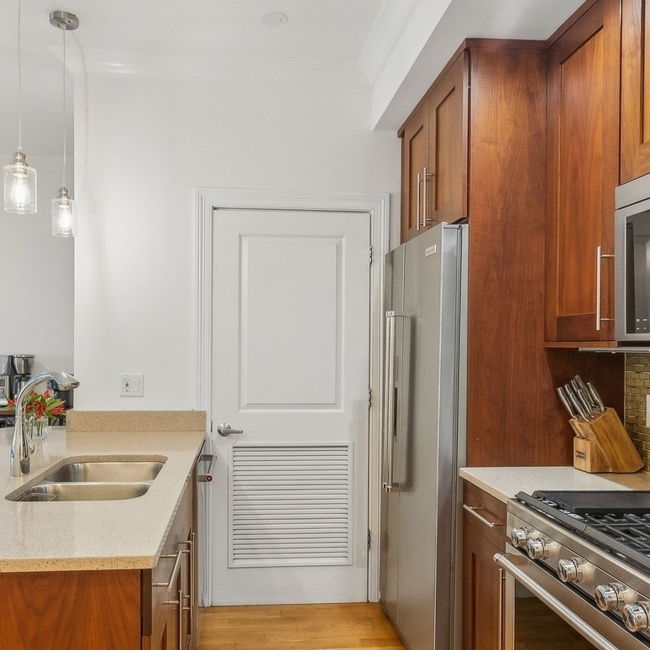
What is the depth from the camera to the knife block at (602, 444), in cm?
227.3
